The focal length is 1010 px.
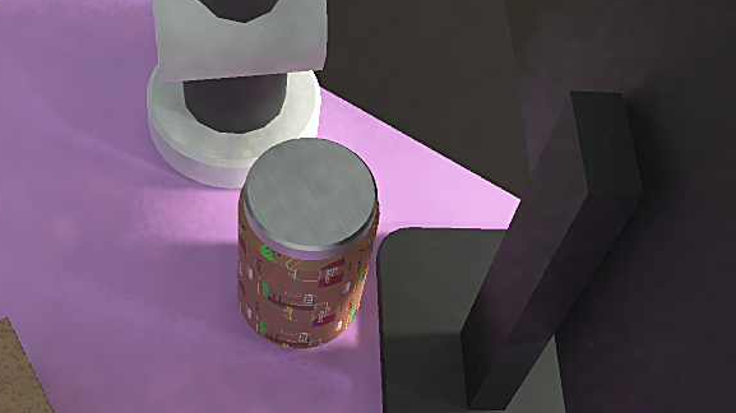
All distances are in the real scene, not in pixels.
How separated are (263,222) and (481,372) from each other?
0.167 meters

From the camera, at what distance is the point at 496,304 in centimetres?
58.9

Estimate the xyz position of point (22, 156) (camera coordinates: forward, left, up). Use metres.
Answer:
(0.734, 0.247, 0.036)

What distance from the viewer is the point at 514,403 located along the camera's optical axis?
667 millimetres

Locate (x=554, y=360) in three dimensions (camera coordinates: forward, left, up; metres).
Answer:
(0.686, -0.126, -0.104)

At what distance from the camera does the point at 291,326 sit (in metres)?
0.646

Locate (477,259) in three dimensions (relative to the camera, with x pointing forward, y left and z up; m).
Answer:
(0.720, -0.078, -0.038)

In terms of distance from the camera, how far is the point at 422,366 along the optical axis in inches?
26.52

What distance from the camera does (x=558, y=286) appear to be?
1.667 feet

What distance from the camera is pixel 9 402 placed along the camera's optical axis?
0.573 meters

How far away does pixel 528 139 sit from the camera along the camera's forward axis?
626 mm

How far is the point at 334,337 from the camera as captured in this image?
2.227 ft

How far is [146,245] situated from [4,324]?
0.434ft

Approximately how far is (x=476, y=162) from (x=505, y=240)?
0.820 m

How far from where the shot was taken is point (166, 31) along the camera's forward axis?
2.000 feet
